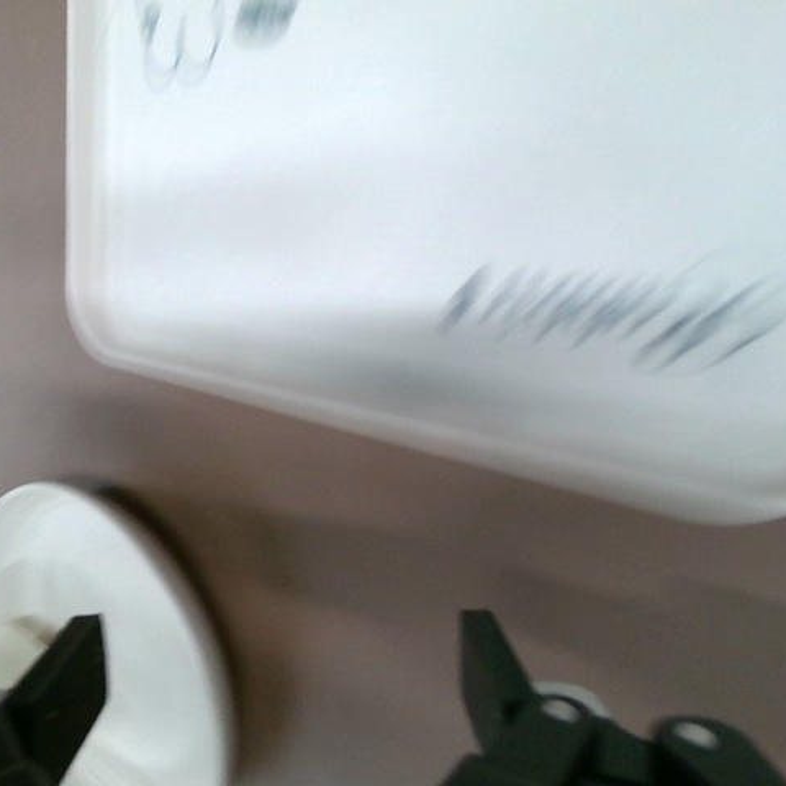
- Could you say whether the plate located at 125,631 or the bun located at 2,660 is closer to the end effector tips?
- Looks like the plate.
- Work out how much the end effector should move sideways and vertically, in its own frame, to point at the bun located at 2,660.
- To center the bun located at 2,660 on the tool axis, the gripper moves 0.164 m to the left and 0.105 m down.
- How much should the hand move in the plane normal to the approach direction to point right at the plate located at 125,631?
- Move the gripper 0.084 m to the left and 0.069 m down.
